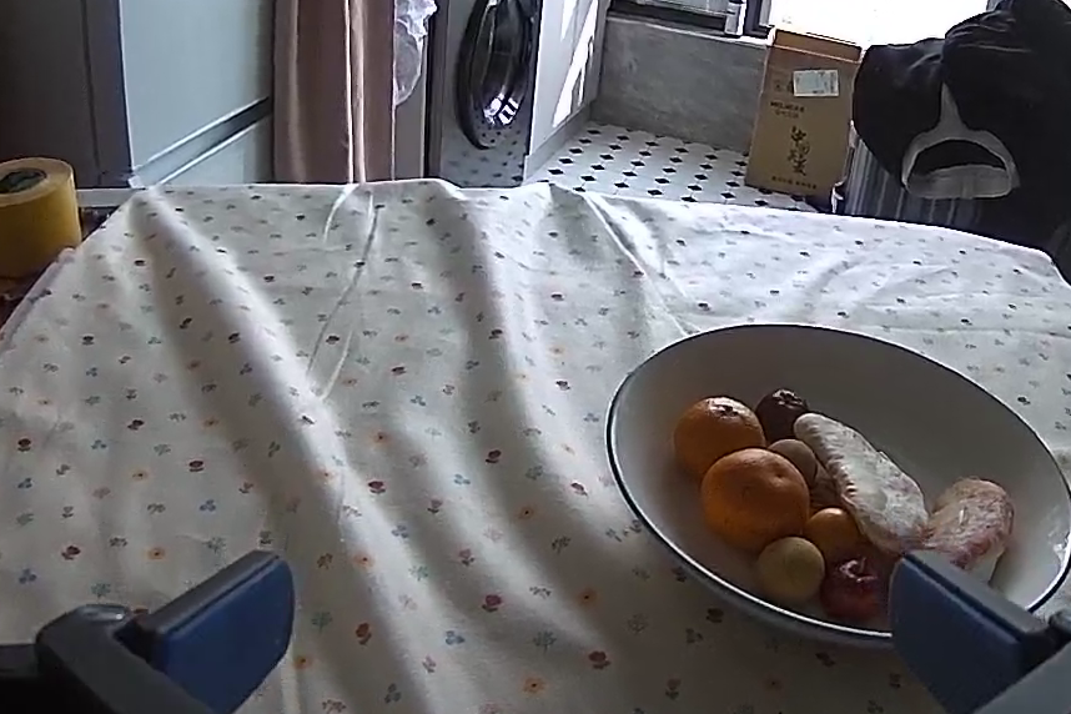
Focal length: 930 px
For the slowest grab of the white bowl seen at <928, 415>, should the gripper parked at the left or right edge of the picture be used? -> Left.
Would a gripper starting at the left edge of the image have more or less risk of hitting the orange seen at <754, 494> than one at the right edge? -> Less.
